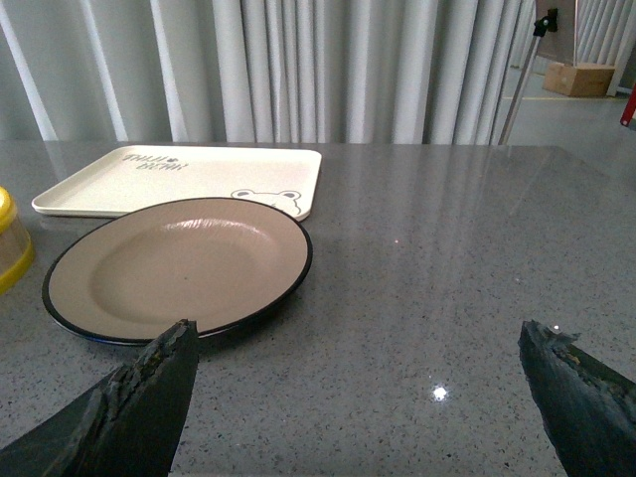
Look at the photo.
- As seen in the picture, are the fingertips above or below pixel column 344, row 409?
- The fingertips appear above pixel column 344, row 409 in the picture.
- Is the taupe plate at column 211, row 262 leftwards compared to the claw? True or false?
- True
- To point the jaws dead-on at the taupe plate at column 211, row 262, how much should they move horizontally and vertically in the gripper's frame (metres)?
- Go 0.114 metres to the left and 0.141 metres down.
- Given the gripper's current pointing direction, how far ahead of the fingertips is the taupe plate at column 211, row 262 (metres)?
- Still 0.250 metres.
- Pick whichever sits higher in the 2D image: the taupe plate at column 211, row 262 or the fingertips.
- The taupe plate at column 211, row 262 is higher in the 2D image.
